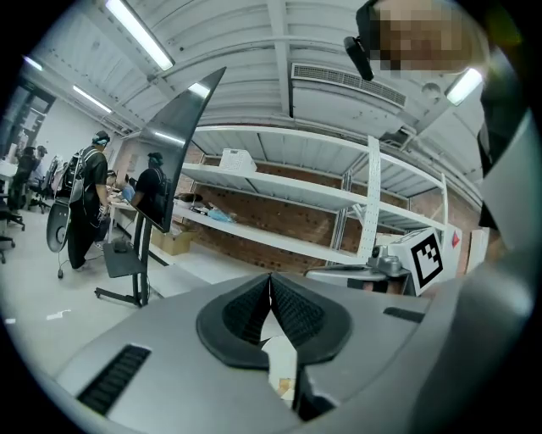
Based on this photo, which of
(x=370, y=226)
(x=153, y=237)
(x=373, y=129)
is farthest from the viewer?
(x=373, y=129)

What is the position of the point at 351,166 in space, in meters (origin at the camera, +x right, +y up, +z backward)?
(0.832, 0.485, -1.123)

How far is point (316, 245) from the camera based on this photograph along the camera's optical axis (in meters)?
1.051

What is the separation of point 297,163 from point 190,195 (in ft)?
4.355

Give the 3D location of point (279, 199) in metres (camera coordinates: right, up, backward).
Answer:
(0.109, 0.173, -1.489)

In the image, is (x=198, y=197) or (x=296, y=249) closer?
(x=296, y=249)

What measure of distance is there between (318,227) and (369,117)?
147.5 centimetres

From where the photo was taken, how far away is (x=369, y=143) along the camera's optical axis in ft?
2.663

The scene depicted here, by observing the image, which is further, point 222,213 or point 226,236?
point 226,236

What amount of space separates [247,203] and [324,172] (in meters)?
1.025

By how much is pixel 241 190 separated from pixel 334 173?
114.0 cm

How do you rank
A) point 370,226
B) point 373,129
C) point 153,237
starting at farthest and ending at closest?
1. point 373,129
2. point 153,237
3. point 370,226

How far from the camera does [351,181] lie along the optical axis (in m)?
1.354

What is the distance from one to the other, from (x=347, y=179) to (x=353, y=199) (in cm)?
75.7

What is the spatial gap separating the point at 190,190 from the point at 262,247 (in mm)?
1304

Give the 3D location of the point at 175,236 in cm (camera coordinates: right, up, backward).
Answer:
(-80.3, -18.6, -94.2)

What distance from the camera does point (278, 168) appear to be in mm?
1564

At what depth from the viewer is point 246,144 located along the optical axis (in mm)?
1259

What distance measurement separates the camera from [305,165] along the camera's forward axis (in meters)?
1.435

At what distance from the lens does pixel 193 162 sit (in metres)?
1.830

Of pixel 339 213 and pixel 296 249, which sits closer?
pixel 296 249

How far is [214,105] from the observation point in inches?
69.41

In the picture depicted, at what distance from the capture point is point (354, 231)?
1383mm
